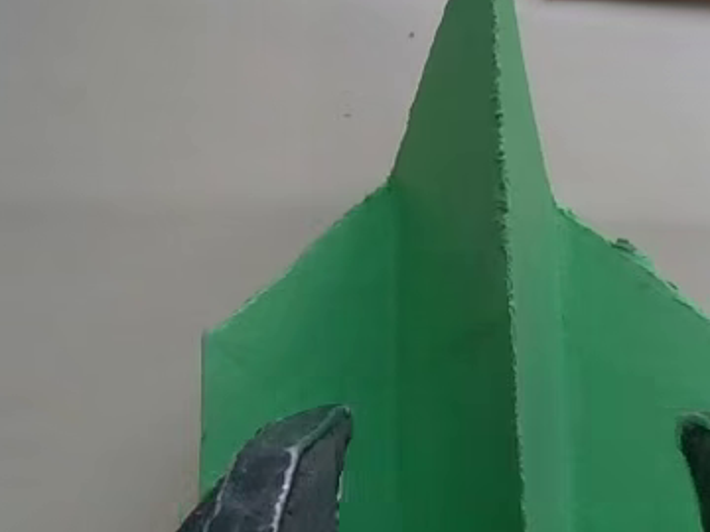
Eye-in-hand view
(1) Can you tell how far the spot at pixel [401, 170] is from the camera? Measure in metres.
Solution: 0.145
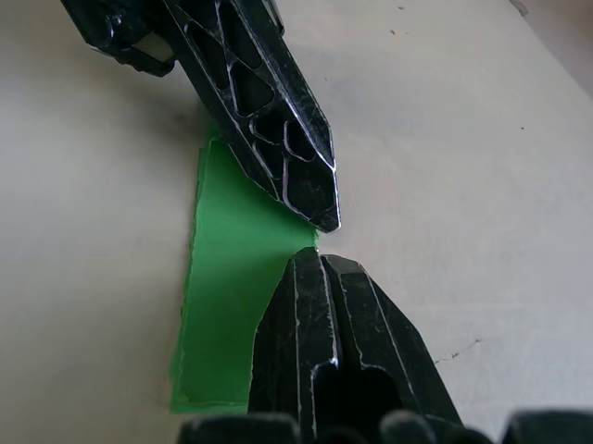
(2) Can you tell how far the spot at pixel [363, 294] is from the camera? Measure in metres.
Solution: 0.071
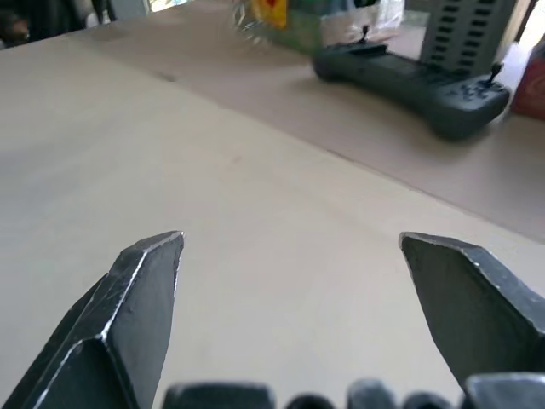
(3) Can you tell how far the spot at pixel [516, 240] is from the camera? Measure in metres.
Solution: 0.220
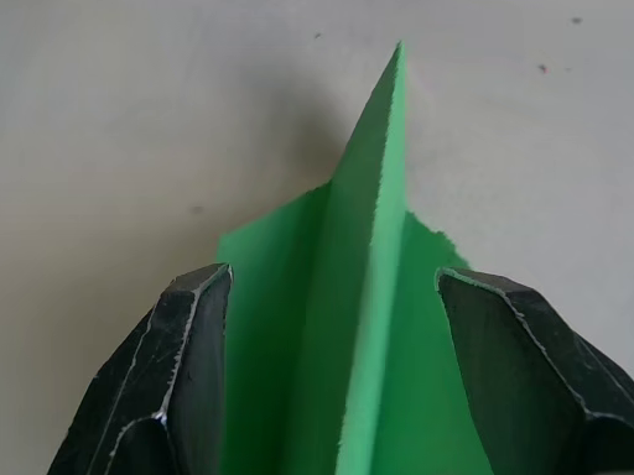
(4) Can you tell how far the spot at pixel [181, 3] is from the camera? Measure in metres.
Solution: 0.194
